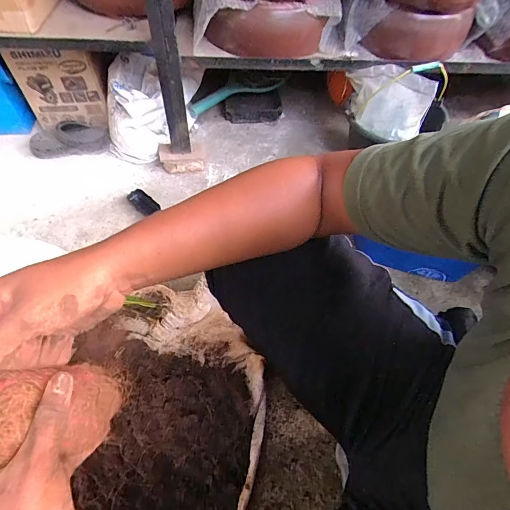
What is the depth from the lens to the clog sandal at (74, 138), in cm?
113.2
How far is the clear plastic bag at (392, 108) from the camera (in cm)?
90.3
